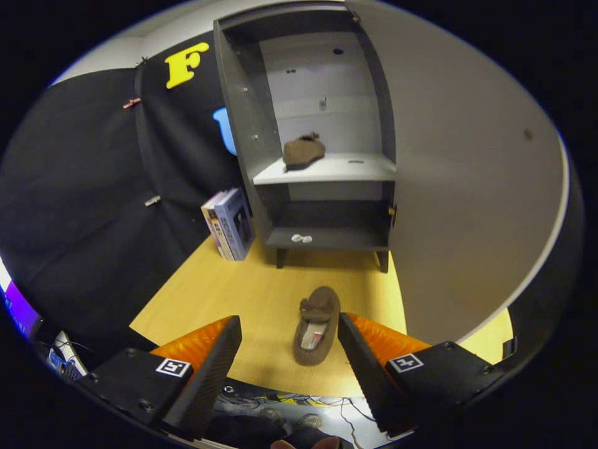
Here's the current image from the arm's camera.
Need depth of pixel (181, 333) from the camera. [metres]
It's about 0.411 metres away.
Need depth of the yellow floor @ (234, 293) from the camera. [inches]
I'd say 21.9 inches.
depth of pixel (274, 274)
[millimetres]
621 millimetres, roughly.
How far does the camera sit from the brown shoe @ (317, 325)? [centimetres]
Somewhere near 41.0 centimetres.
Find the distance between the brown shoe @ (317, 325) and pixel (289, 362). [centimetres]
Best guess: 11.7 centimetres.
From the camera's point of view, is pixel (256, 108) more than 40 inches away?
Nope
